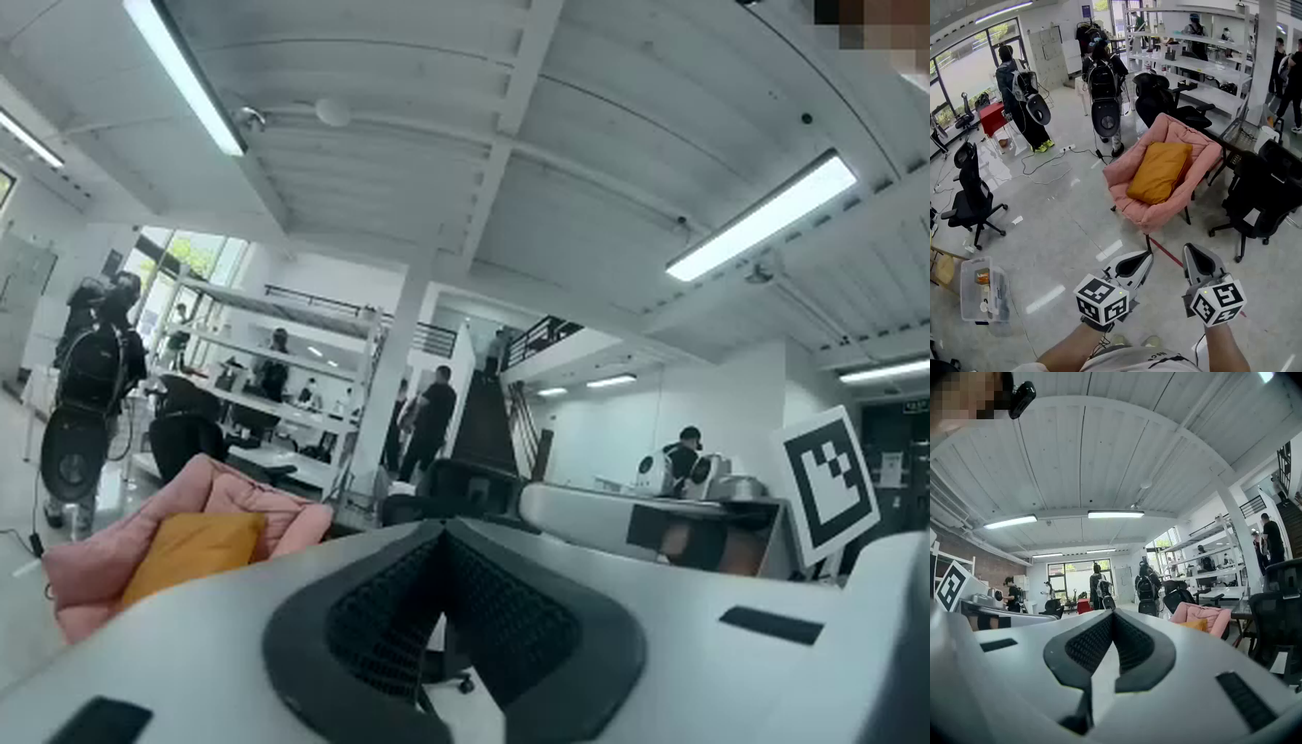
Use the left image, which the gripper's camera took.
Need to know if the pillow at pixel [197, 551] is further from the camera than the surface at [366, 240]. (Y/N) N
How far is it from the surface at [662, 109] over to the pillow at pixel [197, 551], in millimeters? Roughly 2610mm
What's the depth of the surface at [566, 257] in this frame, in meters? Roughly 2.669m
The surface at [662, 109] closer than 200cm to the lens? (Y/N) Y
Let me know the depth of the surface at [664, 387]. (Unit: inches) Roughly 166.1in
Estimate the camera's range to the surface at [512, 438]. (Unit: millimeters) Roughly 6158mm
